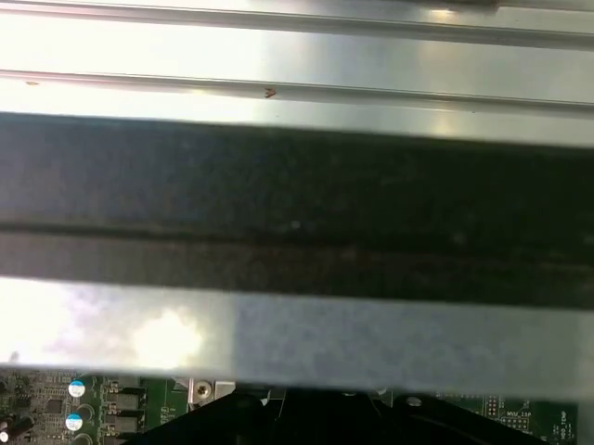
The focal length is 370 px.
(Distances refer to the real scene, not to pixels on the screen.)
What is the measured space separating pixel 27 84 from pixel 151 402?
0.19m

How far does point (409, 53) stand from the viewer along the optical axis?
20.9 centimetres

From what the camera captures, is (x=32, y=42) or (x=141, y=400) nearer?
(x=141, y=400)

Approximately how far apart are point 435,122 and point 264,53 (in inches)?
4.16

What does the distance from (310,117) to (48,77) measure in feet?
0.49

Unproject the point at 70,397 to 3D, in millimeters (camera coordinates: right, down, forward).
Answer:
(-106, 81, 173)

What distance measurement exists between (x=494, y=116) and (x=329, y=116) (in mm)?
95

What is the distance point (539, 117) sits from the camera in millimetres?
209

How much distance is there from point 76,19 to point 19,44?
35mm

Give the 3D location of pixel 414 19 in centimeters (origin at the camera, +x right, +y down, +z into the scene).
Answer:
(6.8, -11.8, 20.8)

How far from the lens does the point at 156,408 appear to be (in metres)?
0.17

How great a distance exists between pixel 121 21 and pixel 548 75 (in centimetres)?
24.6

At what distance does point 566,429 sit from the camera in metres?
0.17

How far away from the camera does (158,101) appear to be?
20.9cm

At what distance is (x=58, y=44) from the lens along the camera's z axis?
20.6 cm

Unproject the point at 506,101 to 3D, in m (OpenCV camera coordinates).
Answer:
(0.121, -0.072, 0.209)

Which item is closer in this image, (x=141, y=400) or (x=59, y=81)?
(x=141, y=400)

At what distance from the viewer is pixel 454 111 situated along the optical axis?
21.0cm

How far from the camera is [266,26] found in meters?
0.21

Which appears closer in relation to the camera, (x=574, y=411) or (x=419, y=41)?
(x=574, y=411)

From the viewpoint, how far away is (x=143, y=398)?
0.17 m
